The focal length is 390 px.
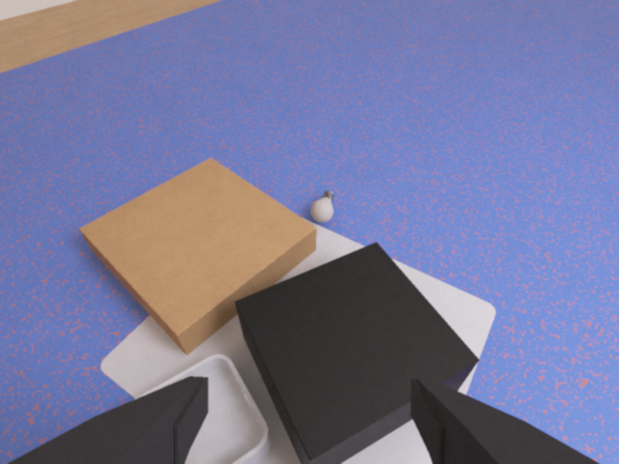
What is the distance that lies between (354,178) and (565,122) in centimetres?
37.3

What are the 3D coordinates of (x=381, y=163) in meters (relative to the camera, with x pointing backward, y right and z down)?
(-0.547, 0.100, -0.095)

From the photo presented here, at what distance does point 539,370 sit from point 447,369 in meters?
0.12

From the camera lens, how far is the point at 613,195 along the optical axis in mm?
500

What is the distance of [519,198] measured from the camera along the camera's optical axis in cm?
49.7

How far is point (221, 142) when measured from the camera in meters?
0.58

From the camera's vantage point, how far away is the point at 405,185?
0.52m

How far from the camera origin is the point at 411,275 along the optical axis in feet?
1.35

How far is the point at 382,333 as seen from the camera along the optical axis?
298 mm

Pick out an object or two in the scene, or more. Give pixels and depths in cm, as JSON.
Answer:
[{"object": "bulb", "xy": [323, 208], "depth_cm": 44.8}, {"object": "box", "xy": [348, 352], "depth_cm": 28.8}]

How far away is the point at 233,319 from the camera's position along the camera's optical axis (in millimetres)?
377

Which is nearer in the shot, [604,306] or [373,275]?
[373,275]

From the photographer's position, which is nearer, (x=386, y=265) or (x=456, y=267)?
(x=386, y=265)

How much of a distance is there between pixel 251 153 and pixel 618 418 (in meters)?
0.49

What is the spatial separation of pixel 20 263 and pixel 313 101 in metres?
0.48

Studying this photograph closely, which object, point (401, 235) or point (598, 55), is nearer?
point (401, 235)

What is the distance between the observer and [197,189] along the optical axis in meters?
0.45

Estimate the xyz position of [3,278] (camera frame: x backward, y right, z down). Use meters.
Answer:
(-0.411, -0.321, 0.049)
